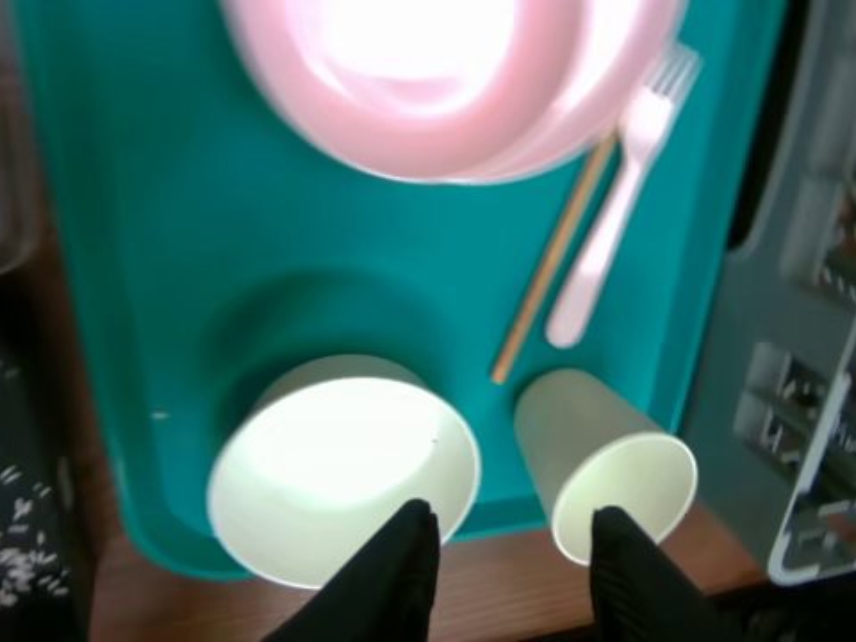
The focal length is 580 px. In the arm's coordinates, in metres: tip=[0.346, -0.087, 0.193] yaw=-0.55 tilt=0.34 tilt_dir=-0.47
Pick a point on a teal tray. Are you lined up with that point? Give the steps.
Teal tray: pixel (261, 259)
Where the gripper would land: (370, 226)
Gap right in the image ≈ -0.048 m
Gap up in the image ≈ -0.011 m
Image right, in the arm's axes = (cos(yaw), sin(yaw)) = (cos(-0.55), sin(-0.55)) = (0.853, -0.523)
Image up, in the arm's axes = (-sin(yaw), cos(yaw)) = (0.523, 0.853)
Move = gap right × image right + gap up × image up = -0.048 × (0.853, -0.523) + (-0.011) × (0.523, 0.853) = (-0.047, 0.016) m
Target = tip + move = (0.346, -0.087) + (-0.047, 0.016) = (0.299, -0.071) m
Distance to move = √((-0.047)² + 0.016²) = 0.050 m
Lined up (within 0.02 m)? 0.050 ≥ 0.02, so no
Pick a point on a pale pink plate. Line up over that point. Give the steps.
Pale pink plate: pixel (412, 88)
Where the gripper would land: (370, 226)
Gap right in the image ≈ 0.021 m
Gap up in the image ≈ 0.059 m
Image right, in the arm's axes = (cos(yaw), sin(yaw)) = (cos(-0.55), sin(-0.55)) = (0.853, -0.523)
Image up, in the arm's axes = (-sin(yaw), cos(yaw)) = (0.523, 0.853)
Move = gap right × image right + gap up × image up = 0.021 × (0.853, -0.523) + 0.059 × (0.523, 0.853) = (0.049, 0.039) m
Target = tip + move = (0.346, -0.087) + (0.049, 0.039) = (0.395, -0.048) m
Distance to move = √(0.049² + 0.039²) = 0.063 m
Lined up before moving (within 0.02 m)? 0.063 ≥ 0.02, so no
